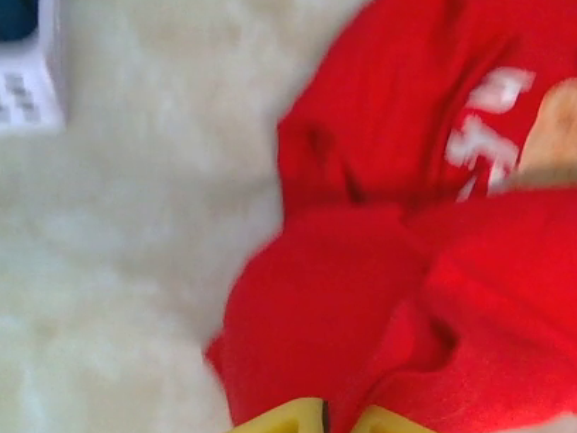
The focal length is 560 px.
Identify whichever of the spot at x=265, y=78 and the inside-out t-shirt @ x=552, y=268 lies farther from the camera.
the spot at x=265, y=78
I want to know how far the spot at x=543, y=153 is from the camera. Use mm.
approx. 354 millimeters
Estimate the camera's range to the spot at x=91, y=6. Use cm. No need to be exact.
approx. 36 centimeters
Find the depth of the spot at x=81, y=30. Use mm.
approx. 353 millimeters
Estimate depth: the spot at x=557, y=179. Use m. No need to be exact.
approx. 0.35 meters
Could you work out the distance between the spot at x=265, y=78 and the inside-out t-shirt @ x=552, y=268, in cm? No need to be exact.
approx. 21 centimeters
